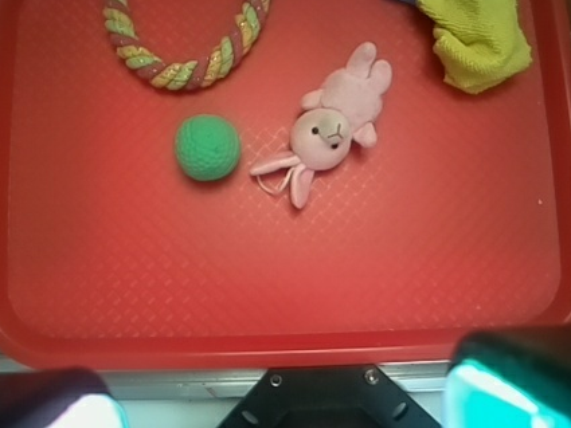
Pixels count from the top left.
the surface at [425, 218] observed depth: 290 mm.
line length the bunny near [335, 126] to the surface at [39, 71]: 209 mm.
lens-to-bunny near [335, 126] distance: 266 mm.
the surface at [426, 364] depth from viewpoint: 274 mm.
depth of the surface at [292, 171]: 278 mm.
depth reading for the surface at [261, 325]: 279 mm.
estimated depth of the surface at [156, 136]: 298 mm.
